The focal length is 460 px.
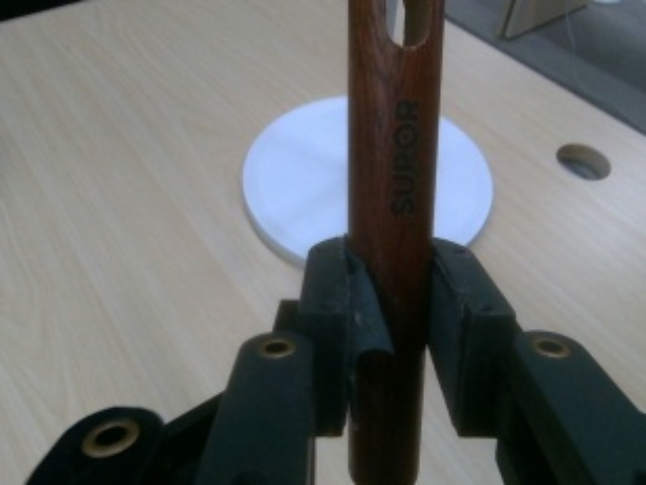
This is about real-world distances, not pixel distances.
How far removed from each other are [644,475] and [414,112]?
2.42 inches

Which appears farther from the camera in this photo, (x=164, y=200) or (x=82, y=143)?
(x=82, y=143)

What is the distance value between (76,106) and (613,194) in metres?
0.506

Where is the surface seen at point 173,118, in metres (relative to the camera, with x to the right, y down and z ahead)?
(-0.142, -0.118, 0.441)

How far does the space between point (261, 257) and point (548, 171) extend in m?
0.268

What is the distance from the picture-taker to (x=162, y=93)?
1.525 ft

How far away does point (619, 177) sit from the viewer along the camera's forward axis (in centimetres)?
39.9

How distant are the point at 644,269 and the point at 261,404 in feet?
1.252

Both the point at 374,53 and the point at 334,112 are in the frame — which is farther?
the point at 334,112

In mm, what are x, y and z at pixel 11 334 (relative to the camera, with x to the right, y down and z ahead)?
(-204, 61, 306)

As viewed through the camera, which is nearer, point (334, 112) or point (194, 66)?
point (334, 112)

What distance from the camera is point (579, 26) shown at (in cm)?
190.7

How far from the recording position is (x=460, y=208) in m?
0.360

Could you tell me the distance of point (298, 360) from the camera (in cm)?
6.5

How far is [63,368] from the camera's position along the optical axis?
0.957ft

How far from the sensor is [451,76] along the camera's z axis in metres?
0.490

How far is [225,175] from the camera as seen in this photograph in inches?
15.53

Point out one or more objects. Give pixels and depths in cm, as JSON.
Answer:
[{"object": "reddish-brown wooden handle", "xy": [395, 148], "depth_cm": 8.1}]
